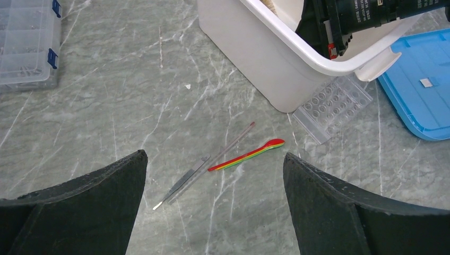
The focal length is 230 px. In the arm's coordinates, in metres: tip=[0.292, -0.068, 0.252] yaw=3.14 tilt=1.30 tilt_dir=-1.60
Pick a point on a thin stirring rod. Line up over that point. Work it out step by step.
Thin stirring rod: pixel (189, 183)
Going straight down, the gripper lands at: (204, 199)
Offset right in the picture ≈ -0.025 m
Offset up in the picture ≈ 0.024 m
Picture right, in the arm's axes = (cos(yaw), sin(yaw)) = (cos(3.14), sin(3.14)) = (-1.000, 0.002)
Picture up, in the arm's axes = (-sin(yaw), cos(yaw)) = (-0.002, -1.000)
Move = offset right × picture right + offset up × picture up = -0.025 × (-1.000, 0.002) + 0.024 × (-0.002, -1.000) = (0.025, -0.024) m
Target = tip + move = (0.292, -0.068) + (0.025, -0.024) = (0.317, -0.092) m
Length of the move = √(0.025² + (-0.024)²) = 0.035 m
Lined up before the move (within 0.02 m)? 0.035 ≥ 0.02, so no
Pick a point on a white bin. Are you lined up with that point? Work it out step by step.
White bin: pixel (278, 62)
Going straight down, the gripper lands at: (204, 199)
Offset right in the picture ≈ 0.097 m
Offset up in the picture ≈ 0.181 m
Picture right, in the arm's axes = (cos(yaw), sin(yaw)) = (cos(3.14), sin(3.14)) = (-1.000, 0.002)
Picture up, in the arm's axes = (-sin(yaw), cos(yaw)) = (-0.002, -1.000)
Move = offset right × picture right + offset up × picture up = 0.097 × (-1.000, 0.002) + 0.181 × (-0.002, -1.000) = (-0.097, -0.181) m
Target = tip + move = (0.292, -0.068) + (-0.097, -0.181) = (0.195, -0.249) m
Length of the move = √((-0.097)² + (-0.181)²) = 0.205 m
Lined up (within 0.02 m)? 0.205 ≥ 0.02, so no
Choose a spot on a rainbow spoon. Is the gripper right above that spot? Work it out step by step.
Rainbow spoon: pixel (274, 143)
Going straight down, the gripper lands at: (204, 199)
Offset right in the picture ≈ 0.118 m
Offset up in the picture ≈ 0.095 m
Picture right, in the arm's axes = (cos(yaw), sin(yaw)) = (cos(3.14), sin(3.14)) = (-1.000, 0.002)
Picture up, in the arm's axes = (-sin(yaw), cos(yaw)) = (-0.002, -1.000)
Move = offset right × picture right + offset up × picture up = 0.118 × (-1.000, 0.002) + 0.095 × (-0.002, -1.000) = (-0.118, -0.095) m
Target = tip + move = (0.292, -0.068) + (-0.118, -0.095) = (0.174, -0.163) m
Length of the move = √((-0.118)² + (-0.095)²) = 0.151 m
Lined up (within 0.02 m)? 0.151 ≥ 0.02, so no
